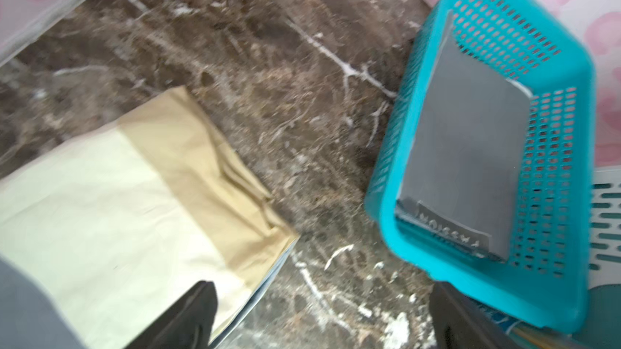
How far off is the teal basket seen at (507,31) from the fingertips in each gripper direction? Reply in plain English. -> You'd move 25.8 cm right, 7.8 cm up and 31.7 cm forward.
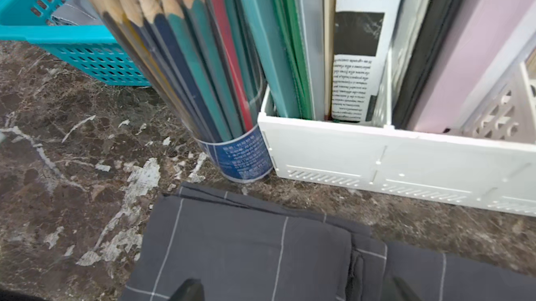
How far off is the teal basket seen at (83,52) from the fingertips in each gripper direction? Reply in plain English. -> You'd move 19.9 cm left, 4.2 cm up and 20.4 cm forward.
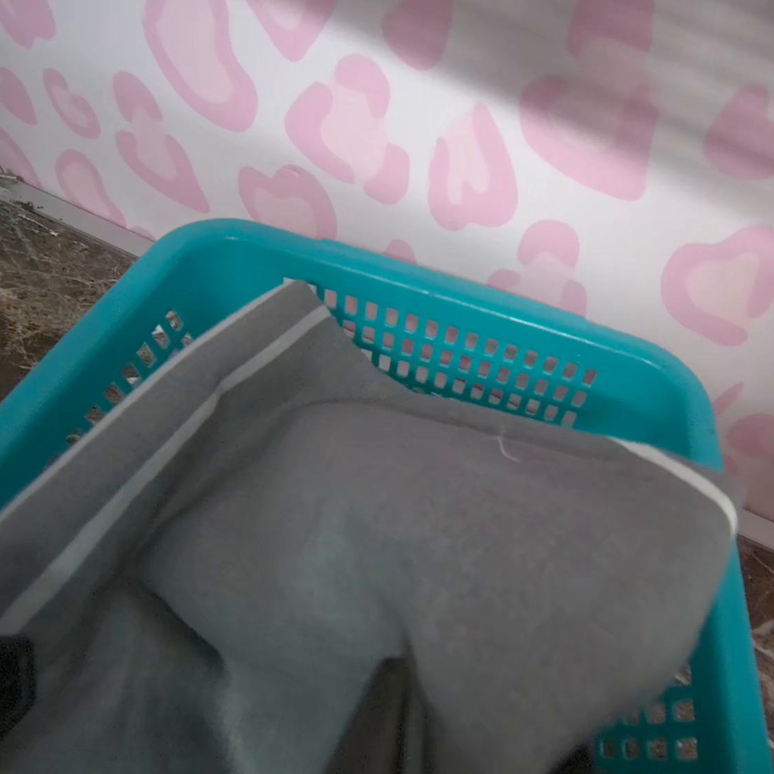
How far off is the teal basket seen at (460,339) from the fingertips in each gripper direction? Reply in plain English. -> You'd move 0.3 cm right, 1.4 cm up and 17.1 cm forward.
